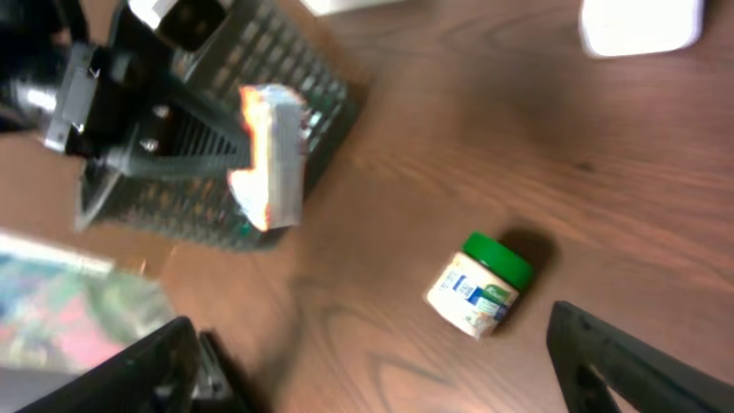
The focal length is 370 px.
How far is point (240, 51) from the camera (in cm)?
49.2
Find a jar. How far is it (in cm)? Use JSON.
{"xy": [485, 277], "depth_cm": 32.5}
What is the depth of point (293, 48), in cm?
54.0
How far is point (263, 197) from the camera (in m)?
0.205
